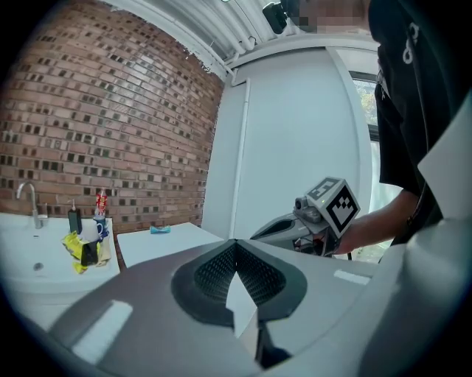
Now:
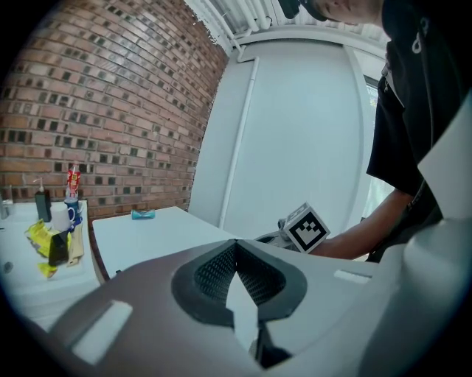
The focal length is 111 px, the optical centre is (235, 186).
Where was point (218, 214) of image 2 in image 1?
[227, 228]
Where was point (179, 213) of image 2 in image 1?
[191, 228]
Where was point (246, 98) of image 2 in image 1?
[243, 119]
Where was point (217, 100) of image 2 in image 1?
[218, 124]
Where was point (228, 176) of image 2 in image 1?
[233, 192]
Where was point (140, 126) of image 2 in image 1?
[154, 156]
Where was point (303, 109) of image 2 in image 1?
[294, 121]
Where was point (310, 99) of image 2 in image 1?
[300, 109]
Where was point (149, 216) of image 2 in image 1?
[165, 230]
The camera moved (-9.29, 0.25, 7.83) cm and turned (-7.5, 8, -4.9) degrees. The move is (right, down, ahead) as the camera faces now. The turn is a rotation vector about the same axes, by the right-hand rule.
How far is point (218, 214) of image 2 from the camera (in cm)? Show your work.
Same point in image 1: (227, 228)
Lens distortion: small
With the camera's turn undone = (227, 228) rotated by (7.5, -8, 4.9) degrees = (209, 211)
Shift in x = 209 − 218 = -9 px, too small to triangulate
Estimated depth ≈ 94.7 cm
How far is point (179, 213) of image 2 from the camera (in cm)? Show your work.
Same point in image 1: (191, 228)
Lens distortion: small
With the camera's turn undone = (191, 228) rotated by (7.5, -8, 4.9) degrees = (171, 210)
Shift in x = 171 − 179 = -8 px, too small to triangulate
Estimated depth ≈ 74.5 cm
